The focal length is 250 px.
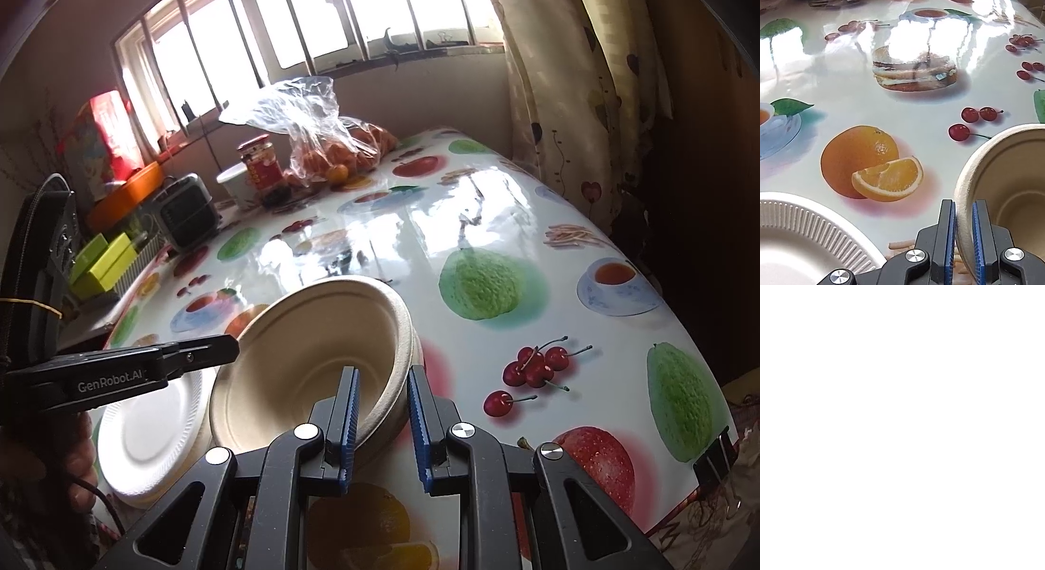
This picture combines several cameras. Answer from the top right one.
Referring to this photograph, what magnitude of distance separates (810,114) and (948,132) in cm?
12.8

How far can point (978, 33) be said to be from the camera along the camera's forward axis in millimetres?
317

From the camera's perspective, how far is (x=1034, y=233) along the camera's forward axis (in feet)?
0.505

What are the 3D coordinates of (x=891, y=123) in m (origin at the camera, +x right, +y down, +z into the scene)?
(-0.010, -0.017, 0.216)

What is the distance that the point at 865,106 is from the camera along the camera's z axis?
224 millimetres

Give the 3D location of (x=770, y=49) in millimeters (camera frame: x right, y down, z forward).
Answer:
(-173, -112, 260)

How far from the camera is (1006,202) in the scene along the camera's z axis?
16.1 centimetres

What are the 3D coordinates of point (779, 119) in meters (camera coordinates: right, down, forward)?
(-0.117, -0.021, 0.208)

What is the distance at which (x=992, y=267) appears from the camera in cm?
7.0

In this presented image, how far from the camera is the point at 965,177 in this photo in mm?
132

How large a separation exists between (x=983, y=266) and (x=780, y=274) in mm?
143

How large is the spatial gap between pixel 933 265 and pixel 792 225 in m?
0.113

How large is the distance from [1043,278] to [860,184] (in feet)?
0.480

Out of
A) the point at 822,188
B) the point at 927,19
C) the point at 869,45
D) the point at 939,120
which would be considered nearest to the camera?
the point at 822,188

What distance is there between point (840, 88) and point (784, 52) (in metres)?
0.105

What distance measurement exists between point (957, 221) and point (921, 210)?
0.059m

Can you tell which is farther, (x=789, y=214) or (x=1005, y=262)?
(x=789, y=214)

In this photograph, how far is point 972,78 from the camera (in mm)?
260

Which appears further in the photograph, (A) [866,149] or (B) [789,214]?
(A) [866,149]

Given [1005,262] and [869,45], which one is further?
[869,45]

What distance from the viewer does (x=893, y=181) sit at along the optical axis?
18.7 cm

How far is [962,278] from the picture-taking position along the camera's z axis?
0.490ft

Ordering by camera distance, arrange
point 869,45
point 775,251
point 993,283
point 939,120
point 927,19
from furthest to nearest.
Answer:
point 927,19 > point 869,45 > point 939,120 > point 775,251 > point 993,283
